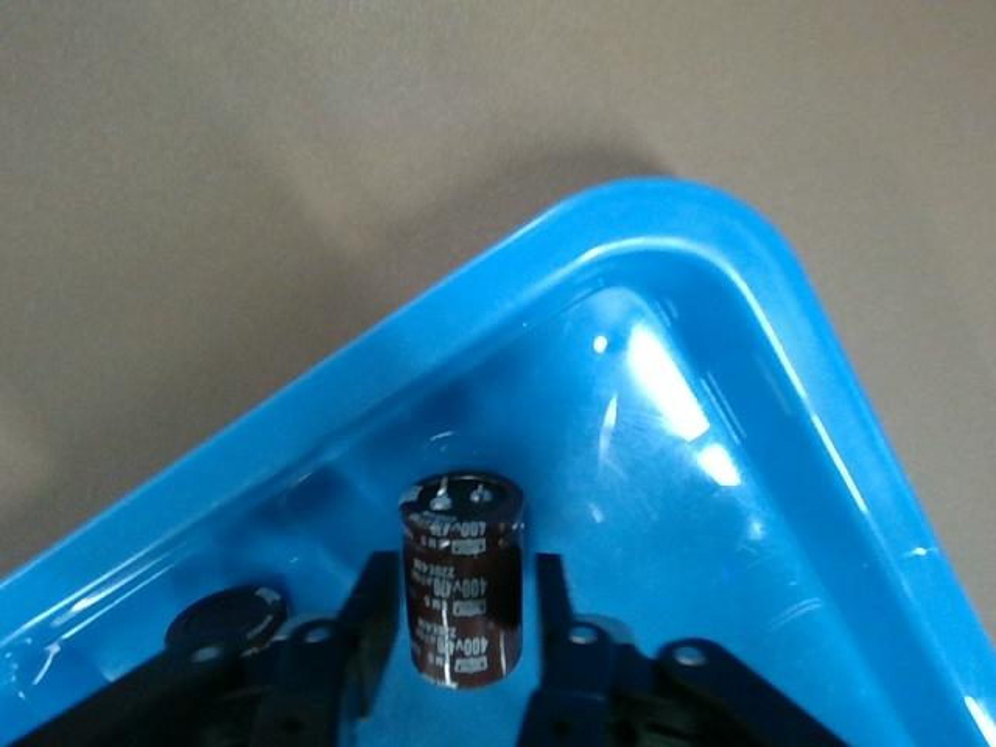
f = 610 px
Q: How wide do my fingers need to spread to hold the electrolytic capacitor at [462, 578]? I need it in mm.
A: roughly 28 millimeters
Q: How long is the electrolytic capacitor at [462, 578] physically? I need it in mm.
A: roughly 51 millimeters
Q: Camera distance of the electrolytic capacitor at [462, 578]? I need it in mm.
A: roughly 136 millimeters
